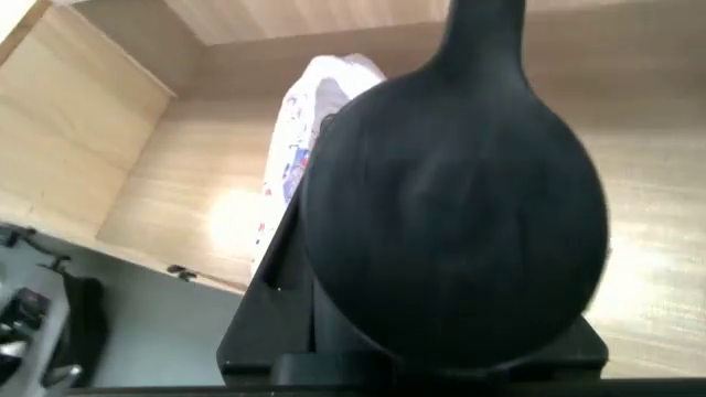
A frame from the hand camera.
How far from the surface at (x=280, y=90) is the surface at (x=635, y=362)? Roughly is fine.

0.55 metres

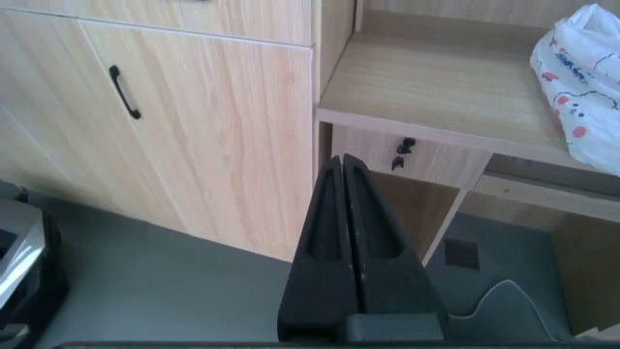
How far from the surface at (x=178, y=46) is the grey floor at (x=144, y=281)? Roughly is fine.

0.74 metres

